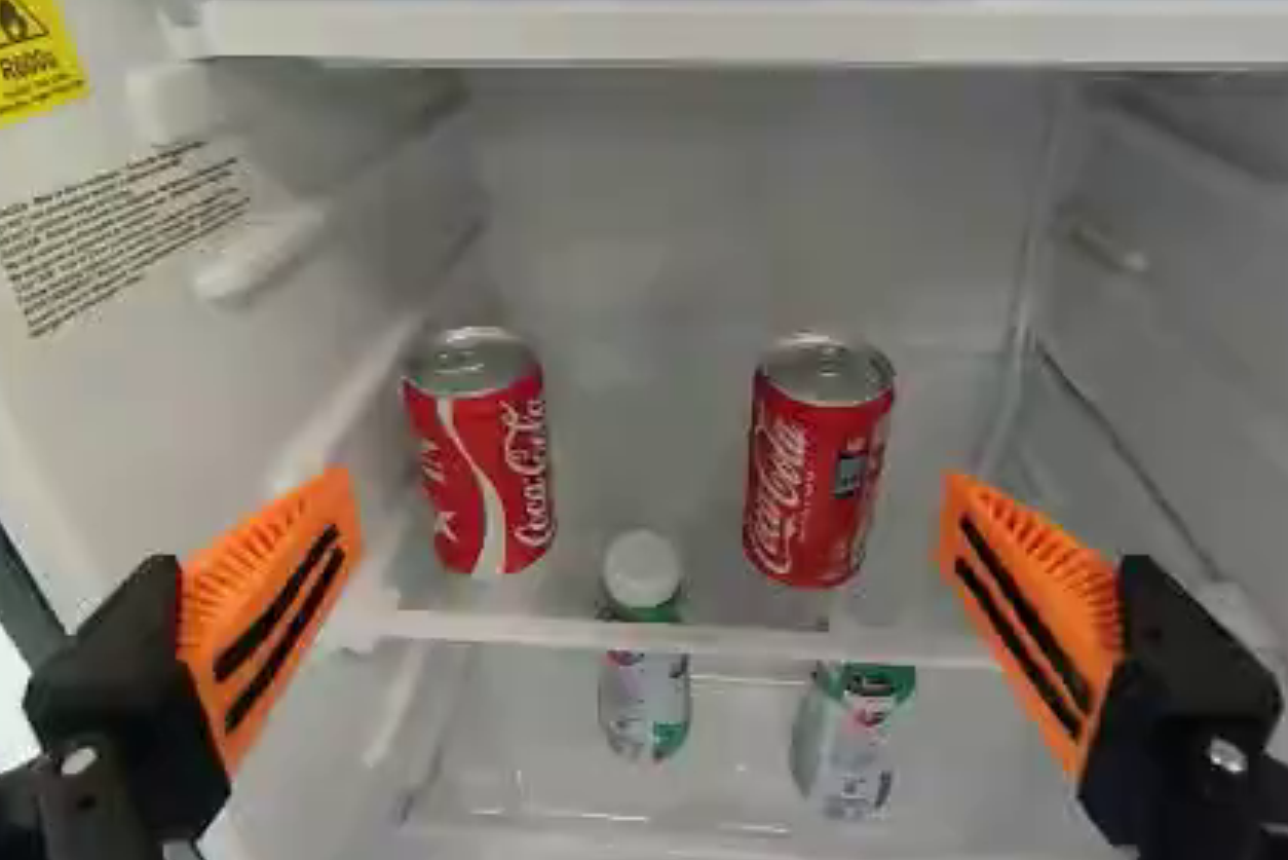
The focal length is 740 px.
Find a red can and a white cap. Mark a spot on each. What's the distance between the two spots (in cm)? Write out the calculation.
Red can: at (821, 411), depth ≈ 28.4 cm
White cap: at (642, 565), depth ≈ 38.6 cm
Offset across the image ≈ 11.5 cm
Depth offset = 38.6 - 28.4 = 10.2 cm
Straight-line distance = √(offset across the image² + depth offset²) = √(11.5² + 10.2²) = 15.4 cm
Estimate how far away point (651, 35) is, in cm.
20.0
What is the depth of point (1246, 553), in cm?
31.9
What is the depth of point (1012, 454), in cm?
53.9
